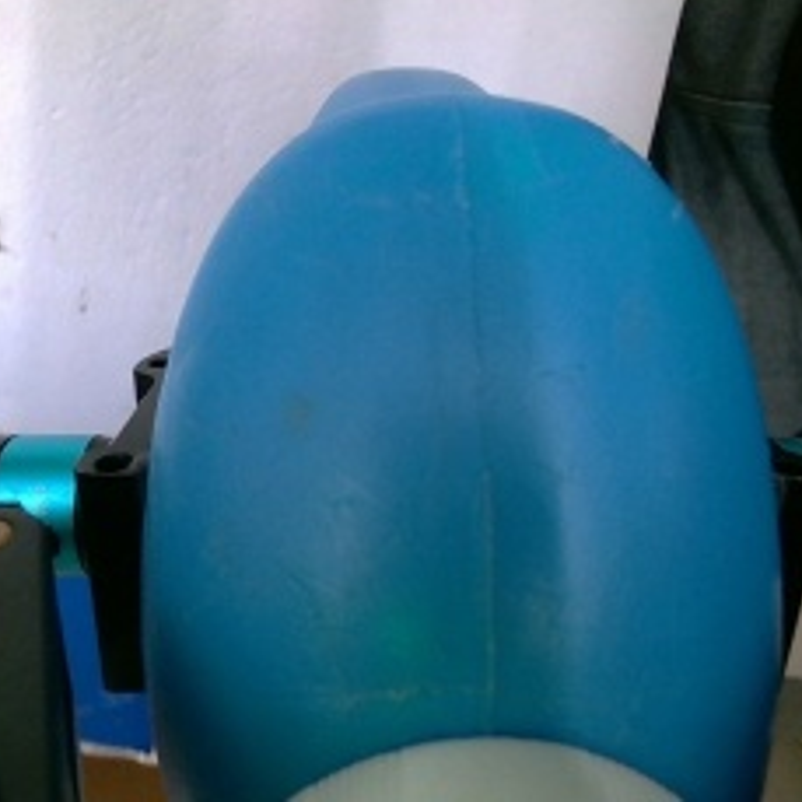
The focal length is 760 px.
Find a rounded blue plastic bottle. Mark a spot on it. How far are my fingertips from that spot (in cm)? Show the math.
Where the fingertips would meet: pixel (415, 432), depth ~ 11.4 cm
Rounded blue plastic bottle: pixel (460, 548), depth ~ 6.2 cm
Ahead = object depth - fingertip depth = 6.2 - 11.4 = -5.2 cm
Right of the fingertips ~ -0.1 cm
Down from the fingertips ~ 0.6 cm
Total distance = sqrt(ahead**2 + right**2 + down**2) = sqrt((-5.2)**2 + (-0.1)**2 + 0.6**2) = 5.2 cm
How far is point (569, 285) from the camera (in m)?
0.068
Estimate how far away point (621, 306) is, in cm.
6.8
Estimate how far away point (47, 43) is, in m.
0.281
